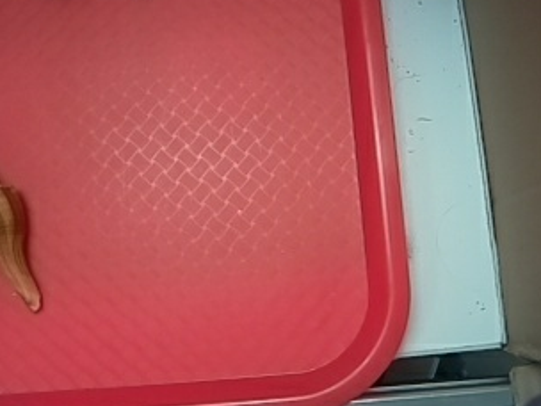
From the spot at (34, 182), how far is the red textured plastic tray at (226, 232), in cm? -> 10.0 centimetres
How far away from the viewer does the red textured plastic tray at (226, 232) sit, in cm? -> 29.1 centimetres
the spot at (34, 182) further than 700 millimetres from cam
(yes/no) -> no
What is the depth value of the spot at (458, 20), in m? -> 0.308 metres
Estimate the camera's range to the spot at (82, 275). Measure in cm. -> 28.7 centimetres
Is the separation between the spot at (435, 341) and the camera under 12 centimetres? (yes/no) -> no
